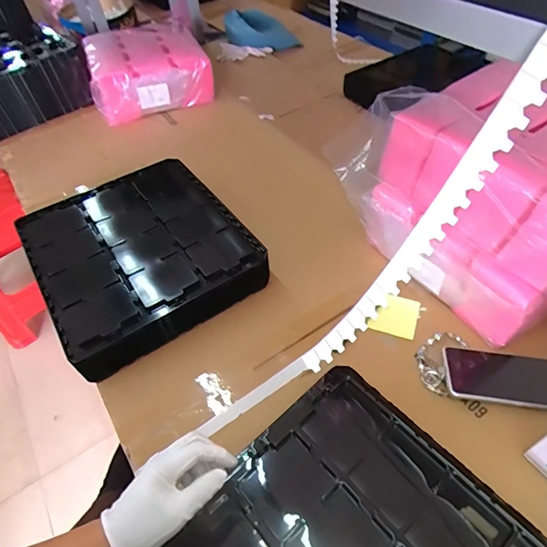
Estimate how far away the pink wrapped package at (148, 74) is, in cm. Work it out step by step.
Endpoints: (89, 82), (209, 59)
Real size ≈ 34.5 cm
Size in pixels = sqrt((209 - 89)^2 + (82 - 59)^2) = 122 px
Focal length ≈ 400 px
Depth = focal length * real size / size in pixels = 400 * 34.5 / 122 = 113.1 cm
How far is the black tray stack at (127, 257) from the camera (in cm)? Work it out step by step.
Endpoints: (62, 348), (264, 247)
Real size ≈ 42.1 cm
Size in pixels = sqrt((264 - 62)^2 + (348 - 247)^2) = 226 px
Depth = focal length * real size / size in pixels = 400 * 42.1 / 226 = 74.5 cm
